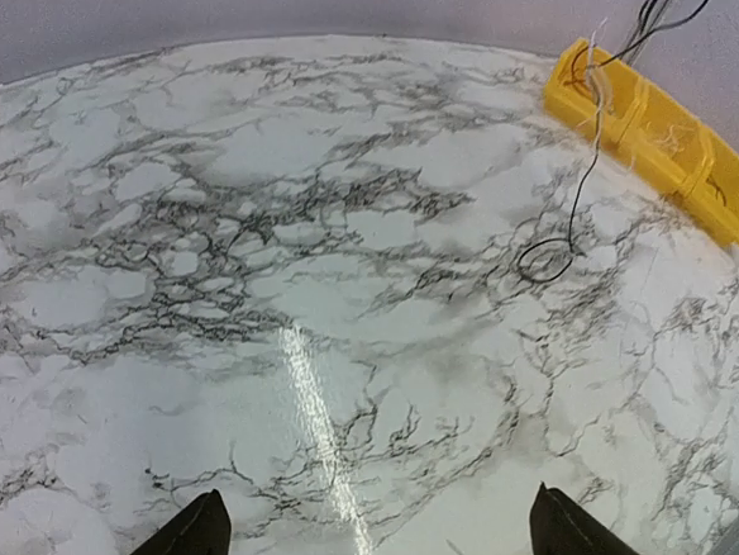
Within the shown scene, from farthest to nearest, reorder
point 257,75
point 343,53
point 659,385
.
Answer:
point 343,53
point 257,75
point 659,385

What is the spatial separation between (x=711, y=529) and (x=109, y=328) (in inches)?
19.94

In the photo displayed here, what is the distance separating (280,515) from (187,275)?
0.563 ft

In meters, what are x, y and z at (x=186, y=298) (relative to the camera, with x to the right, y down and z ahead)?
(-0.125, 0.013, 0.275)

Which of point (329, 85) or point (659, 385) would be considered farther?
point (329, 85)

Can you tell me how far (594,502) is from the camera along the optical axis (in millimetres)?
246

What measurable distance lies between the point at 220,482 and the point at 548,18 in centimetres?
80.3

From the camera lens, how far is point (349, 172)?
0.37m

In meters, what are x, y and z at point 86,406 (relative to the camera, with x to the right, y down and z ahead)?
(-0.178, 0.079, 0.220)

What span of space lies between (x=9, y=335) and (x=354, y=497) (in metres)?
0.27

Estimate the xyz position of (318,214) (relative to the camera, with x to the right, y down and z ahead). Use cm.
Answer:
(-4.1, -5.0, 33.6)

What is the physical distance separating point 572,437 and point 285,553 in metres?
0.21

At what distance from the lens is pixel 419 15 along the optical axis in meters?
0.56

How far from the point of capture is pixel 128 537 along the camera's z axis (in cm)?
18.5

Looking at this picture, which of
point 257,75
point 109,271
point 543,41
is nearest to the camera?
point 109,271

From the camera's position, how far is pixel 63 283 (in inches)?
10.21

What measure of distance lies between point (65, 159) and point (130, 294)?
17.9 cm

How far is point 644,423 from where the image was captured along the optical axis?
0.29 meters

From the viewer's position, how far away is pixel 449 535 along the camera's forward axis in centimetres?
22.2

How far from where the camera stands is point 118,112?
0.37m

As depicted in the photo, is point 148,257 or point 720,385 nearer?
point 148,257

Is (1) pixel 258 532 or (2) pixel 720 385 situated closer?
(1) pixel 258 532

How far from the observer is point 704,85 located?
58.3cm
